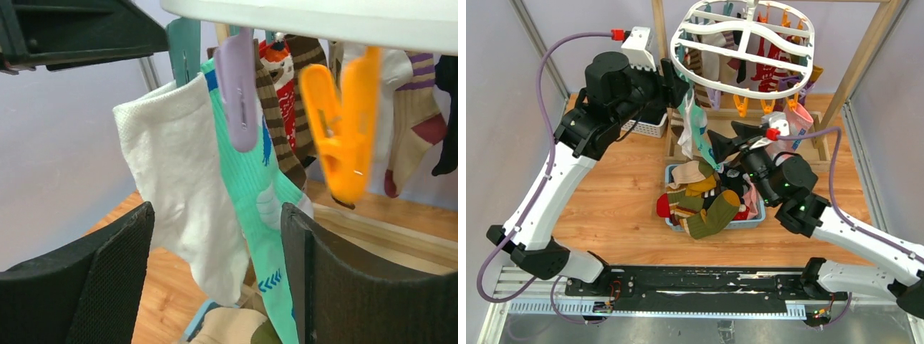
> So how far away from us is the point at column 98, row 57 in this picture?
18.0 centimetres.
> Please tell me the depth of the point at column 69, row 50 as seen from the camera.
16.8 centimetres.
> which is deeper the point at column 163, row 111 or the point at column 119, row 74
The point at column 119, row 74.
